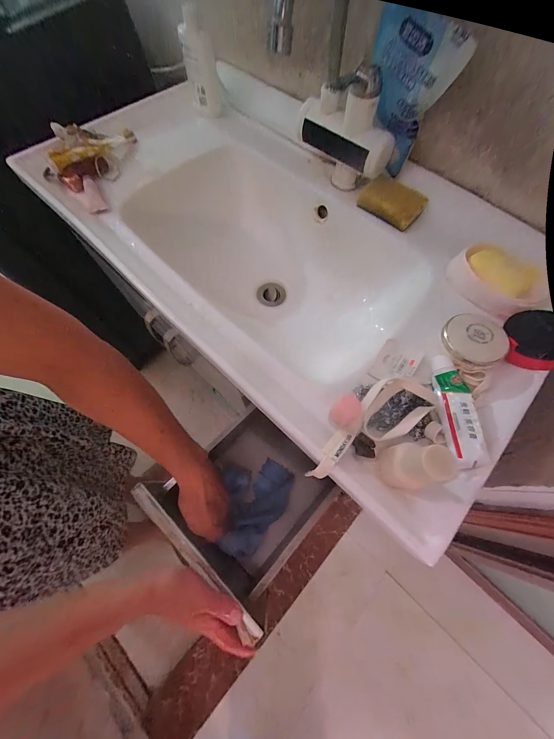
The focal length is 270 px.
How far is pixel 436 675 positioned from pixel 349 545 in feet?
1.218

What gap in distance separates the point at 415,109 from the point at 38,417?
84.7 cm

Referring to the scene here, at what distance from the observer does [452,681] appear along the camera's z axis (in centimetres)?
75.0

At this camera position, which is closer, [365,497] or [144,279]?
[365,497]

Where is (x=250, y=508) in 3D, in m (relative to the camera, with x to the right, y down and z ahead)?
(-0.043, 0.236, 0.465)

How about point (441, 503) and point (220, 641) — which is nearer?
point (441, 503)

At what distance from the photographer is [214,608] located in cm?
32.1

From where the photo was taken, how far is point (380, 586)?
2.810ft

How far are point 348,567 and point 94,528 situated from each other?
30.02 inches

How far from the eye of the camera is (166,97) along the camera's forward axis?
0.511 metres

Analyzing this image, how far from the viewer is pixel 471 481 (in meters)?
0.270

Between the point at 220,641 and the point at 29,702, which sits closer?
the point at 220,641

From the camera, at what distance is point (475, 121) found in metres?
0.389

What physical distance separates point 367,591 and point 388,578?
7.8cm

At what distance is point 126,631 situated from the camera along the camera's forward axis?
0.978 metres

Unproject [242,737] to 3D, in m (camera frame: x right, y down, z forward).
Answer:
(-0.089, 0.982, 0.734)

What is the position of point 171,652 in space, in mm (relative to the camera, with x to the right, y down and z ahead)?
(-354, 954, 933)

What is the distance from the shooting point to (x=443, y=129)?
407 mm

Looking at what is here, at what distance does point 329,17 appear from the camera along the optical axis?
435 millimetres

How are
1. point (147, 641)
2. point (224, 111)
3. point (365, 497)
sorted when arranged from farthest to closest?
point (147, 641), point (224, 111), point (365, 497)

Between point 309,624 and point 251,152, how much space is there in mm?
1241

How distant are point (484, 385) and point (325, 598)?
890 millimetres

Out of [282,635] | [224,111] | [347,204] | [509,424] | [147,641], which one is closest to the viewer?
[509,424]
